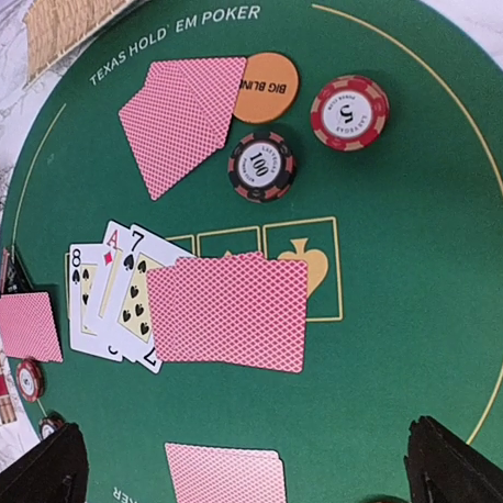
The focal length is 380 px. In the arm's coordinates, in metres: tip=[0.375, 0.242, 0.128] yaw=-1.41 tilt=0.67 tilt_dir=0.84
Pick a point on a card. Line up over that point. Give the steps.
Card: at (127, 326)
Where the gripper would land: (340, 362)
Gap right in the image: about -0.150 m
Gap up in the image: about 0.011 m
Image right, in the arm's axes = (cos(yaw), sin(yaw)) = (cos(-1.41), sin(-1.41)) = (0.160, -0.987)
Image up, in the arm's axes = (-sin(yaw), cos(yaw)) = (0.987, 0.160)
Move = gap right * image right + gap up * image up = -0.150 * (0.160, -0.987) + 0.011 * (0.987, 0.160) = (-0.013, 0.150) m
New position = tip + move = (0.375, 0.242) + (-0.013, 0.150) = (0.362, 0.392) m
Length of the move = sqrt((-0.013)^2 + 0.150^2) = 0.151 m
Lined up already (within 0.02 m)? 0.151 >= 0.02, so no
